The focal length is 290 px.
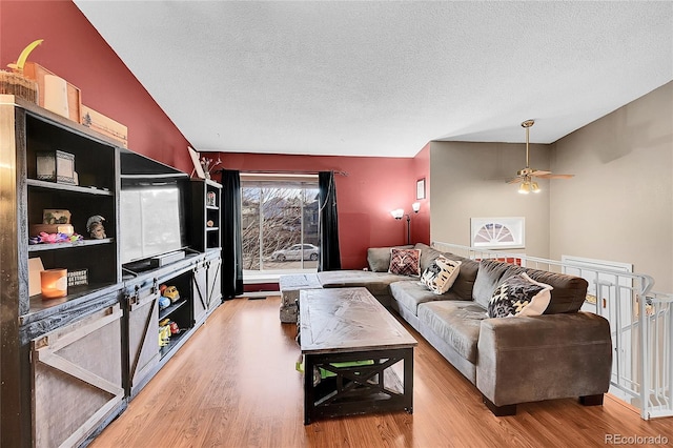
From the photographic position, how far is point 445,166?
4.68 meters

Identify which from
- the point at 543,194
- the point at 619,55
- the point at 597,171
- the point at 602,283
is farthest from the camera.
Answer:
the point at 543,194

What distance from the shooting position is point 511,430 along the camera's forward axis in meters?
1.84

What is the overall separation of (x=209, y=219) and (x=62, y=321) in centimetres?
323

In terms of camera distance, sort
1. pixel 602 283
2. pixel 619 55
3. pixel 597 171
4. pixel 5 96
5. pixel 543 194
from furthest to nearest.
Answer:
pixel 543 194 > pixel 597 171 > pixel 619 55 > pixel 602 283 > pixel 5 96

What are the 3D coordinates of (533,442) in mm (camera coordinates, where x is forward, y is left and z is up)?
(1742, -1199, -1327)

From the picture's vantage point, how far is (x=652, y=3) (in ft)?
7.12

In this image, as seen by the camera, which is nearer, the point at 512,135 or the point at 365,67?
the point at 365,67

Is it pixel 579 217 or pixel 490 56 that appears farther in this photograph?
pixel 579 217

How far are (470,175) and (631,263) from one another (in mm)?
2311

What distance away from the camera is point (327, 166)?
521 cm

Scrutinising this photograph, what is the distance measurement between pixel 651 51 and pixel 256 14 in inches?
143

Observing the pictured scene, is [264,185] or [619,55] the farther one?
[264,185]

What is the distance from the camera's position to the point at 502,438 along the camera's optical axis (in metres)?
1.78

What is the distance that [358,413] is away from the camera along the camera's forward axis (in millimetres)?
1977

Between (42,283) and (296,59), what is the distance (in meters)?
2.47

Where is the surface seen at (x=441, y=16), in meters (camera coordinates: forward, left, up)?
(2.15, -0.78, 1.56)

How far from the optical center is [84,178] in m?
2.01

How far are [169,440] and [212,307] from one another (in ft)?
8.18

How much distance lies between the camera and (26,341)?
4.47 ft

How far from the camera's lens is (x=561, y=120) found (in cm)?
408

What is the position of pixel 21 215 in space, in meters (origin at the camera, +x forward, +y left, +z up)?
(1.36, 1.49, 0.04)

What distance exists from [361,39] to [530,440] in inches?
121
